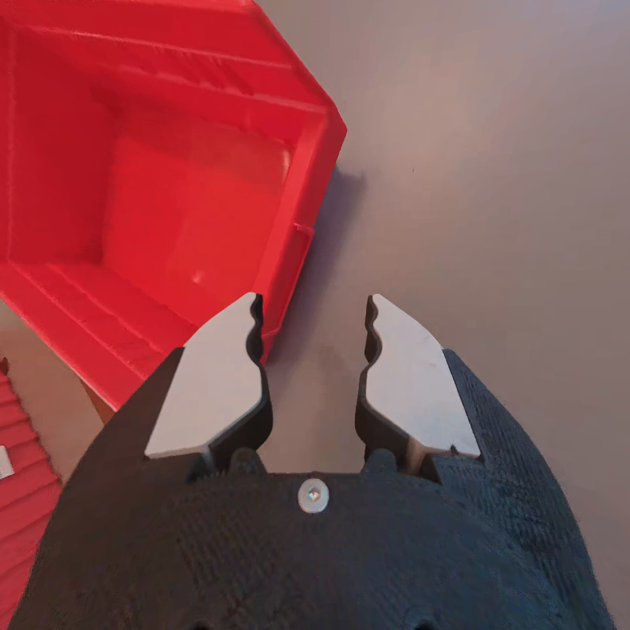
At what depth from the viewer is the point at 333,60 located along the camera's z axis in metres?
0.18

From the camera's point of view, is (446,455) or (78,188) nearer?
(446,455)

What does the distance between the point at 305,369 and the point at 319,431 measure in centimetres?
5.5

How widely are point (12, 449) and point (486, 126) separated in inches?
23.14

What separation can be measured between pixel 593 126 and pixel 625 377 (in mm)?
129

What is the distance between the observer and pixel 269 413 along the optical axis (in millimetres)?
77

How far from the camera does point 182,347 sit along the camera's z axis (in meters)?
0.09

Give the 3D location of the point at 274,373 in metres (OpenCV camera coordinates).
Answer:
(-0.037, 0.053, 0.240)

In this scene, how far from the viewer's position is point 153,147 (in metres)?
0.27

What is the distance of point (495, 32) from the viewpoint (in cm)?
14.5

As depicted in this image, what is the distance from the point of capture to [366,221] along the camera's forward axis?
18.7cm

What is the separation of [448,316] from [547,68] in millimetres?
137

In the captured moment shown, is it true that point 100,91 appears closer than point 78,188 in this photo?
Yes

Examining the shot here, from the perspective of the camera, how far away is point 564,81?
0.14 m

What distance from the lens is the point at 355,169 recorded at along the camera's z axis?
18.6 centimetres

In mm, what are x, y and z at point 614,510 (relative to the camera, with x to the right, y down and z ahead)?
(165, 108, 146)

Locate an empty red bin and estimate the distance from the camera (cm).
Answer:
(153,187), 27.6 cm

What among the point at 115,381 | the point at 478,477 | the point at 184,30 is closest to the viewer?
the point at 478,477
